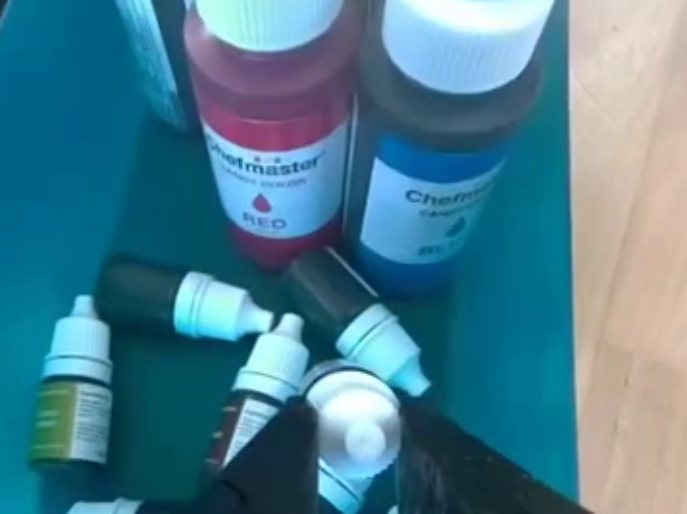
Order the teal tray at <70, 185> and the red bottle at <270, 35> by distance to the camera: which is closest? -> The red bottle
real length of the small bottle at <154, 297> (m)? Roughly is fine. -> About 0.05 meters
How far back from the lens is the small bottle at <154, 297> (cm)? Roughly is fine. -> About 17 centimeters
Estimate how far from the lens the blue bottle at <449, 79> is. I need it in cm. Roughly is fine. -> About 11 centimeters
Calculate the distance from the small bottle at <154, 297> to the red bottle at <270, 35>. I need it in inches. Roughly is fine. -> About 3 inches
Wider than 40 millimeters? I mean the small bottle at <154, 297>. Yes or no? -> No
